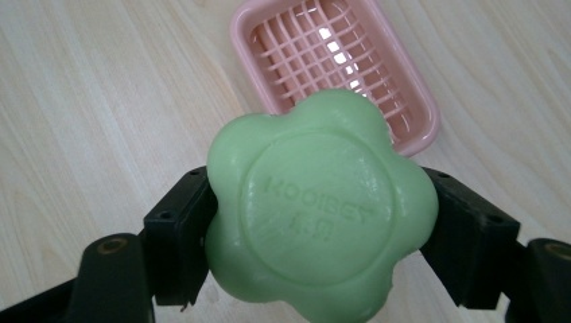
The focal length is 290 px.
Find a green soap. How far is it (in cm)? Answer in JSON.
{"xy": [327, 202], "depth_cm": 7.0}
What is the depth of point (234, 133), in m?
0.076
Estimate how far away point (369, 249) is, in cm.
7.0
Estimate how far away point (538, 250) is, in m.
0.061
